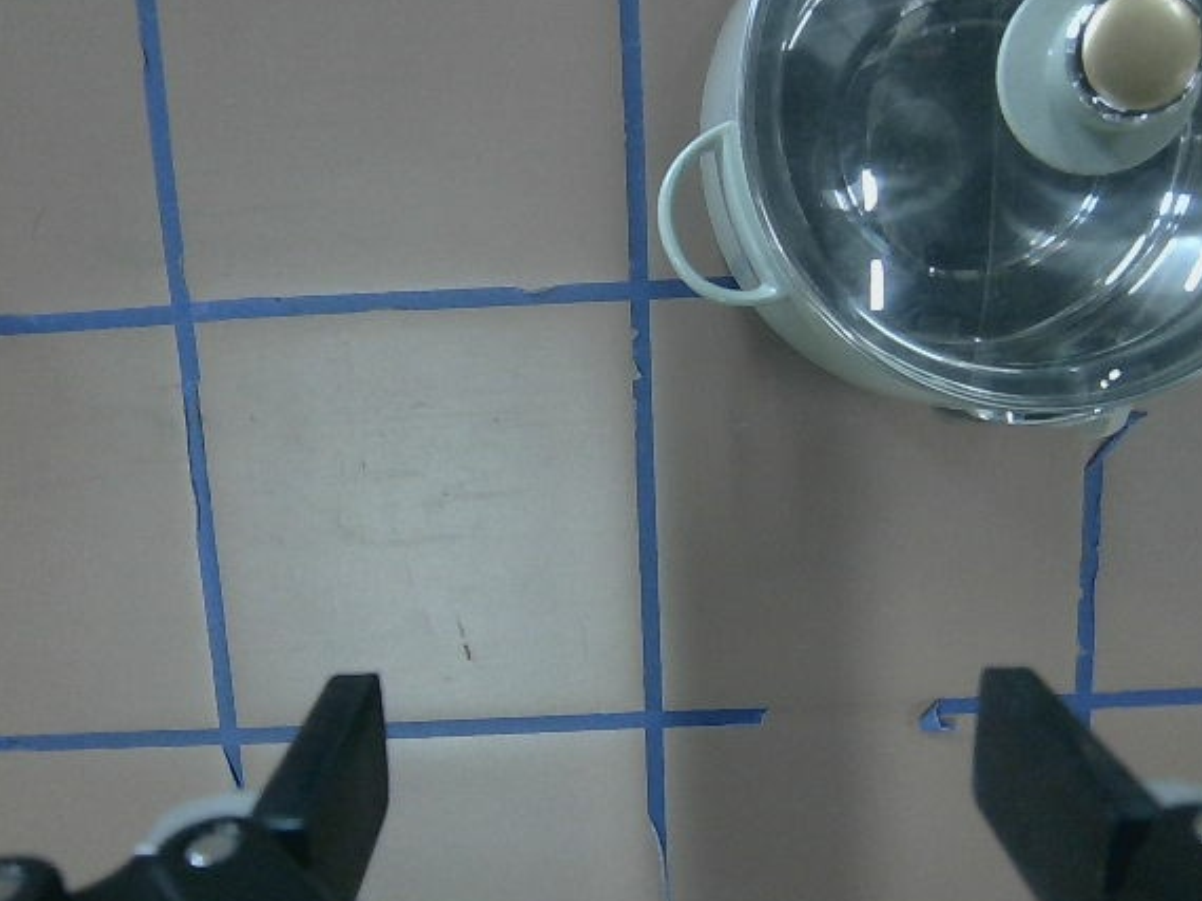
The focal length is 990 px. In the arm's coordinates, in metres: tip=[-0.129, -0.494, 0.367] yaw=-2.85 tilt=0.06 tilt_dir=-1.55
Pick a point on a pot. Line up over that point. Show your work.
Pot: at (928, 357)
Going straight down, the gripper lands at: (634, 429)
Error right in the picture ~ 0.112 m
Error up in the picture ~ 0.042 m
Picture right, in the arm's axes = (cos(yaw), sin(yaw)) = (cos(-2.85), sin(-2.85)) = (-0.958, -0.287)
Picture up, in the arm's axes = (-sin(yaw), cos(yaw)) = (0.287, -0.958)
Move = error right * picture right + error up * picture up = 0.112 * (-0.958, -0.287) + 0.042 * (0.287, -0.958) = (-0.095, -0.072) m
Target = tip + move = (-0.129, -0.494) + (-0.095, -0.072) = (-0.224, -0.566) m
Distance to move = sqrt((-0.095)**2 + (-0.072)**2) = 0.119 m
Lined up before the move (within 0.02 m)? 0.119 >= 0.02, so no
